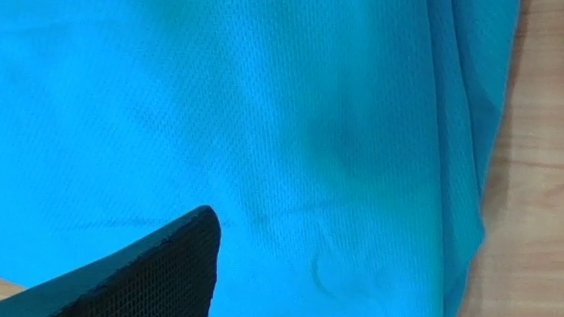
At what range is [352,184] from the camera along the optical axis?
0.171 meters

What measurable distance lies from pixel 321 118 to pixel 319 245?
0.133 ft

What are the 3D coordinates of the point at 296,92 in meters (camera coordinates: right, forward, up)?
(0.005, 0.164, 0.017)

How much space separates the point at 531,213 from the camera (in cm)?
17.7

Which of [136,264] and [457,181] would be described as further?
[457,181]

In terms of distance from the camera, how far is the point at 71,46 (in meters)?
0.186

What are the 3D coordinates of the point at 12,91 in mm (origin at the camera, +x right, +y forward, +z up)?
(-80, 207, 21)

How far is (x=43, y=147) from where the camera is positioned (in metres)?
0.217

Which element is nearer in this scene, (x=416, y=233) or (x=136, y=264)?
(x=136, y=264)

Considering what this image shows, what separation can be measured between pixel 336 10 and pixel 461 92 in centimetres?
3.7

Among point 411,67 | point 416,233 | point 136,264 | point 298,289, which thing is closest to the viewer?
point 136,264

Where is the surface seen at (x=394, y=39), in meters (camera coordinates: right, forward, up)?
(0.027, 0.143, 0.028)

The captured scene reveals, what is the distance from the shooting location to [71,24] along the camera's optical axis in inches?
7.15

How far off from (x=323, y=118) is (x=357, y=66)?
0.019m

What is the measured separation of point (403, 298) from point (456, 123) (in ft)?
0.201

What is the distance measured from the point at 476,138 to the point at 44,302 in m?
0.109

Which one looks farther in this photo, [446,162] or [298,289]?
[298,289]

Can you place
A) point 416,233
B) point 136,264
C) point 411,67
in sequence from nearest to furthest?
point 136,264 < point 411,67 < point 416,233

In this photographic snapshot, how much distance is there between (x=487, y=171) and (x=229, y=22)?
8.0 centimetres

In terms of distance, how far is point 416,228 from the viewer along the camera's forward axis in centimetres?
17.0

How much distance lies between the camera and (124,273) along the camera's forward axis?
108 millimetres

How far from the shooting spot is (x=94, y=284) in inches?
4.07

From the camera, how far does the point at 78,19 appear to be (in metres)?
0.179
